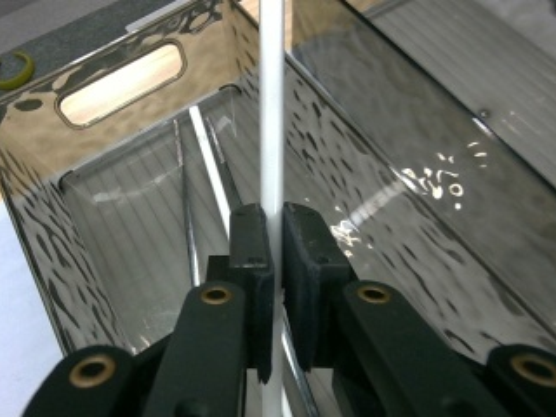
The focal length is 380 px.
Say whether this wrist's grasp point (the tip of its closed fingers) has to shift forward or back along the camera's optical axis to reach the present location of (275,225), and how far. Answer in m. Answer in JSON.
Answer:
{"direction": "back", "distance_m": 0.022}

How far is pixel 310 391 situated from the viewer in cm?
19.6

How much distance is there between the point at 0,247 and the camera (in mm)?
232

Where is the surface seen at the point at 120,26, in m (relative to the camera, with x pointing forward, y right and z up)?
(1.290, -0.561, 0.648)

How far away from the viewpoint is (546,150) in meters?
0.26

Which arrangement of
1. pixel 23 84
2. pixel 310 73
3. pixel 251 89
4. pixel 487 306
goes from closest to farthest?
pixel 487 306, pixel 251 89, pixel 310 73, pixel 23 84

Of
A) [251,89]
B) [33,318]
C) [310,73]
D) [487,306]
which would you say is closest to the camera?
[487,306]

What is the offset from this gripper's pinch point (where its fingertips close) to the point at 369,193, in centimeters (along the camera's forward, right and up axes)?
(8.3, 4.7, 1.5)

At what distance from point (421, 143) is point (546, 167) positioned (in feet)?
0.31

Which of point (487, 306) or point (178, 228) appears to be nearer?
point (487, 306)

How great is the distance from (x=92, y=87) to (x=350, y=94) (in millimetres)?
163

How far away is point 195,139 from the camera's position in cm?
26.3

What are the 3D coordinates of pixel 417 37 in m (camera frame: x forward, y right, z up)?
(0.301, 0.107, 0.132)

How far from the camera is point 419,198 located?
6.39 inches

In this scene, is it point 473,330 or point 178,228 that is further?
point 178,228

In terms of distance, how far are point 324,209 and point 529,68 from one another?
0.18 m

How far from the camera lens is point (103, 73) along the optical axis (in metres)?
0.21

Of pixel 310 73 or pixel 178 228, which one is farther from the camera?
pixel 310 73

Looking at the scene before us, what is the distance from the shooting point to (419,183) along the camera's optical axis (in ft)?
0.78

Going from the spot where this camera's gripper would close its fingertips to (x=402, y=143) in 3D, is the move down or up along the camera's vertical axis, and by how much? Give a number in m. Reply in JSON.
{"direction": "up", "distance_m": 0.046}

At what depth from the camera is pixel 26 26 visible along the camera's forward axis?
131.0cm

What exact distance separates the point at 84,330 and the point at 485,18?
13.76 inches

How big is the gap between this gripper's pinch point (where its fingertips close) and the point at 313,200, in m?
0.13

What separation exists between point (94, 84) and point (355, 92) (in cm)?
16.2

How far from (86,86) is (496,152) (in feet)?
0.71

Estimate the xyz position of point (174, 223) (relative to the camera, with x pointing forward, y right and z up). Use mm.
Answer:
(236, -66, -9)

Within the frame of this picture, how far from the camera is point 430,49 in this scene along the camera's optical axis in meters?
0.29
